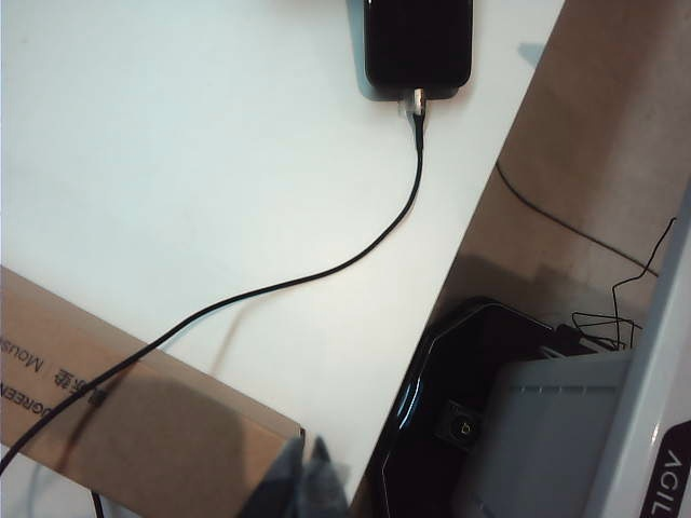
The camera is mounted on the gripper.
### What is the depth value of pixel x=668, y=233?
Somewhere near 122 centimetres.

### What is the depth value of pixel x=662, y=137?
Somewhere near 127 centimetres.

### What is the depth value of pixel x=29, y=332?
Somewhere near 26 centimetres.

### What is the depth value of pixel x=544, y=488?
Somewhere near 61 centimetres.

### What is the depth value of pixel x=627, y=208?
Somewhere near 122 centimetres.

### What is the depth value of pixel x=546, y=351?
Somewhere near 91 centimetres.

